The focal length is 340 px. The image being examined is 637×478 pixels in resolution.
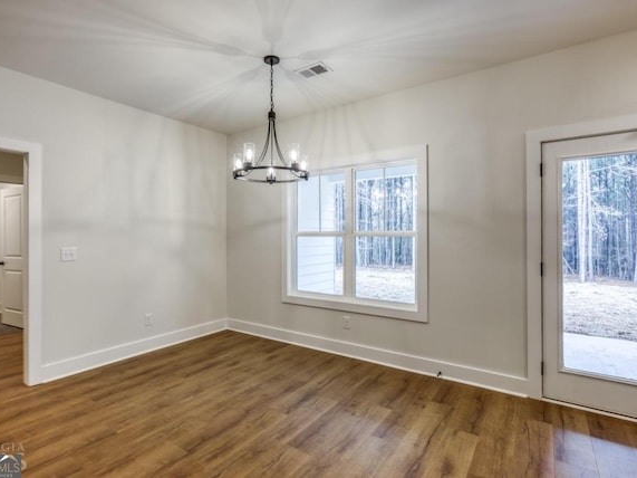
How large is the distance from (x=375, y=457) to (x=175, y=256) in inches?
128

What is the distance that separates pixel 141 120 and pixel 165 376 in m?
2.83

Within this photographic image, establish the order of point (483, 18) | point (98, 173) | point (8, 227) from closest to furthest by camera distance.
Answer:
point (483, 18), point (98, 173), point (8, 227)

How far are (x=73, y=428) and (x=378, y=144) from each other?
3.56 m

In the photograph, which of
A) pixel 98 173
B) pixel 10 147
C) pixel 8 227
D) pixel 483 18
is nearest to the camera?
pixel 483 18

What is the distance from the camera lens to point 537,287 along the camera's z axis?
288cm

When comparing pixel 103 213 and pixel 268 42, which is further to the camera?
pixel 103 213

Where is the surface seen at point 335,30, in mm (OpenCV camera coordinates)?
(117, -1501, 2486)

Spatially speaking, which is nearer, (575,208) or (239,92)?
(575,208)

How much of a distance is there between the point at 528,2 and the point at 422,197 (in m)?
1.63

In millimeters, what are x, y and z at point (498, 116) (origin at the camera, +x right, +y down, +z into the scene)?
(1565, -1070, 3067)

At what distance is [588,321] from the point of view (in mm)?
2738

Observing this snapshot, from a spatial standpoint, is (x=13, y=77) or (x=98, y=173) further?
(x=98, y=173)

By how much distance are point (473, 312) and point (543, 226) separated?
93 cm

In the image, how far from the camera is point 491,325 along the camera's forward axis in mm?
3088

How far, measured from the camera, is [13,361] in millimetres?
3611

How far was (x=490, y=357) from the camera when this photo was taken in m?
3.09

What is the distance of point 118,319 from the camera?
370 cm

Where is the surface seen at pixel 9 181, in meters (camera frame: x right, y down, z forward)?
(-4.42, -0.82, 4.76)

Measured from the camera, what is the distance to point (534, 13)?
2361 millimetres

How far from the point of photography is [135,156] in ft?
12.6

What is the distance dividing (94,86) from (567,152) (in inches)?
168

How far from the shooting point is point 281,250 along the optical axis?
440 centimetres
